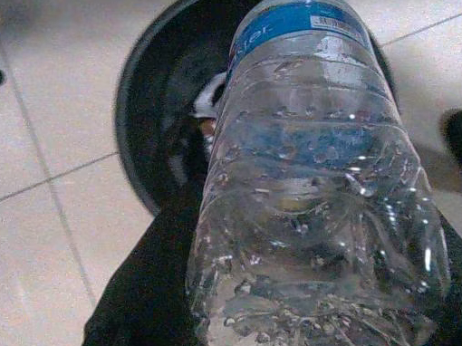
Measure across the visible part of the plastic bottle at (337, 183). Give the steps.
Actual size ≈ 4.6 cm
Opposite edges: (211, 158), (432, 202)
Apparent size = √((432 - 211)² + (202 - 158)²) = 225 px
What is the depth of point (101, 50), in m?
0.579
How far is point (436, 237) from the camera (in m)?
0.064
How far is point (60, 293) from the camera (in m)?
0.601
